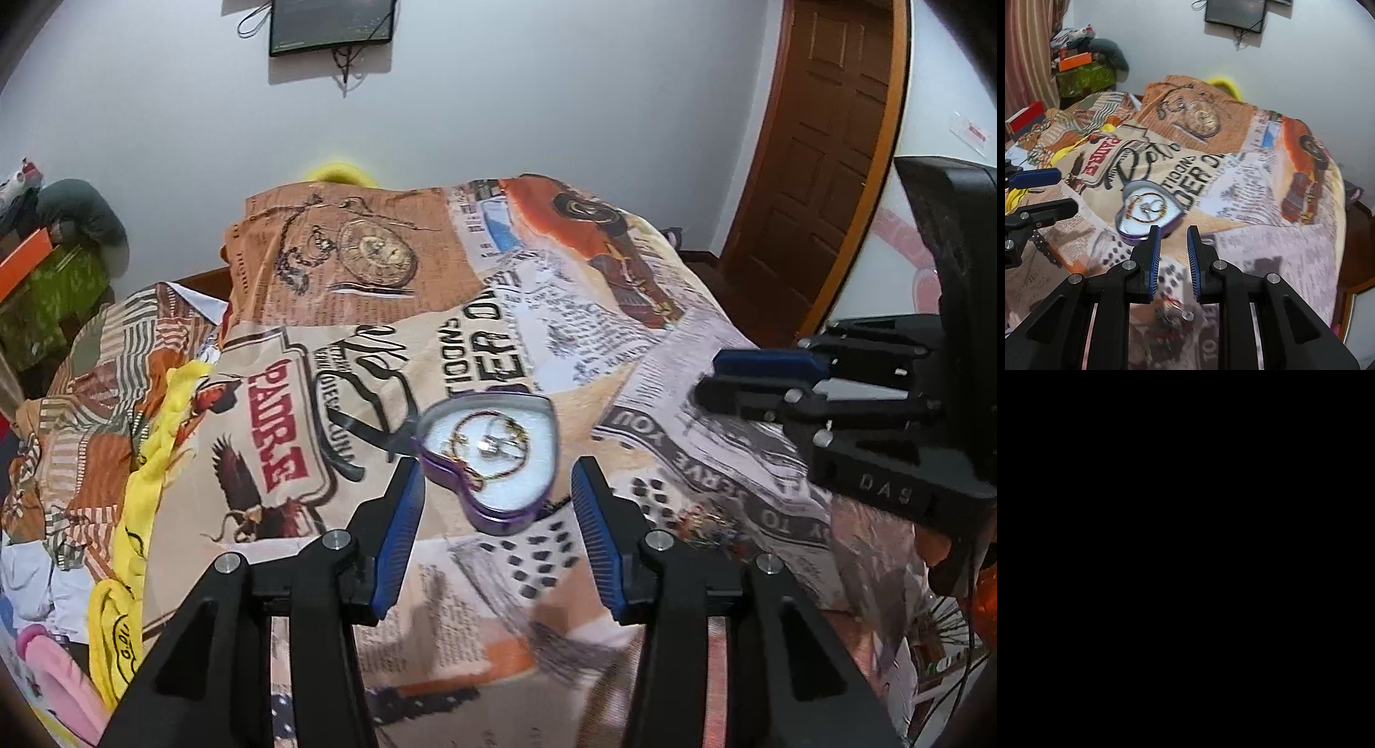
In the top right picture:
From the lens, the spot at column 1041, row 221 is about 3.6 in away.
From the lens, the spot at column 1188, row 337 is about 5.4 in away.
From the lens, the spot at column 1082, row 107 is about 34.1 in away.
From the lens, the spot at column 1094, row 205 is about 10.7 in away.
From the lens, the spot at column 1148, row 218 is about 9.7 in away.
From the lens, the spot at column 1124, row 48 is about 46.5 in away.
